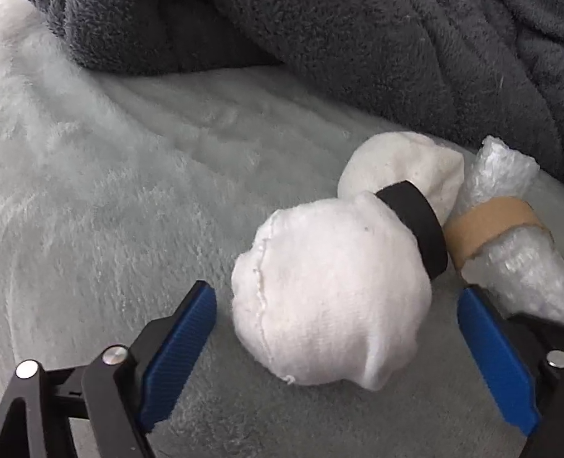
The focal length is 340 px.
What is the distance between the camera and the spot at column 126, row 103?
182 mm
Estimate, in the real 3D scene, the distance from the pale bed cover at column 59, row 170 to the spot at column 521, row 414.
196 mm
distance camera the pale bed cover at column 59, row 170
139 mm
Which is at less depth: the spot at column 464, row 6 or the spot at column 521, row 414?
the spot at column 521, row 414
